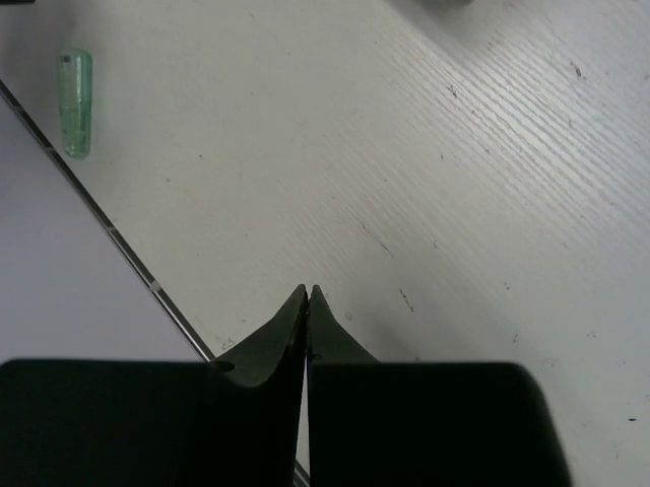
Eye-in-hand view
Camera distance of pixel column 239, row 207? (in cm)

28.3

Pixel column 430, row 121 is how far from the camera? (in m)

0.231

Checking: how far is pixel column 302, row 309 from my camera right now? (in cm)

11.9

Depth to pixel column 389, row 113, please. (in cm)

23.9

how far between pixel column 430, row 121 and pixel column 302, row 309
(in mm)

161

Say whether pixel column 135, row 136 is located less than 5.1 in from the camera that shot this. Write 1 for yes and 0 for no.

0

